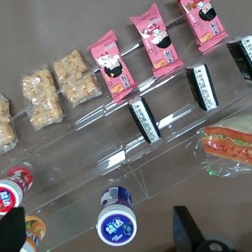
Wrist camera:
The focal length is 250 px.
Report the longest visible dimension of the blue gum bottle at pixel (115, 221).
~0.092 metres
how wide is the blue gum bottle at pixel (115, 221), more than 0.022 metres?
yep
